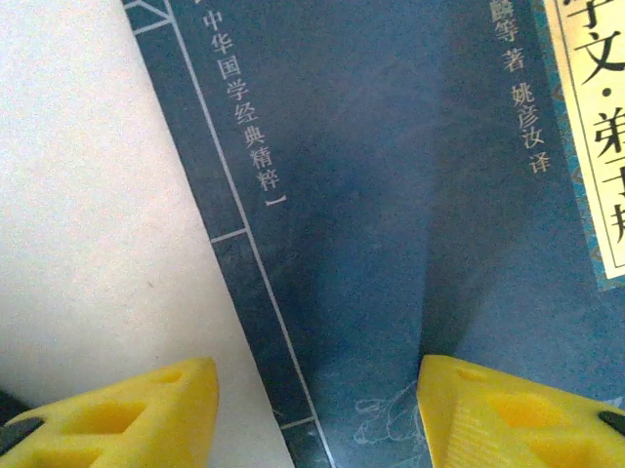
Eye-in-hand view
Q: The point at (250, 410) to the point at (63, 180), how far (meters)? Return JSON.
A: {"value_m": 0.075}
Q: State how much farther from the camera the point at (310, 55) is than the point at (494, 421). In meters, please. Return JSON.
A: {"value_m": 0.023}
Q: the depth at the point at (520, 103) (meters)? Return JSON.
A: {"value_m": 0.086}
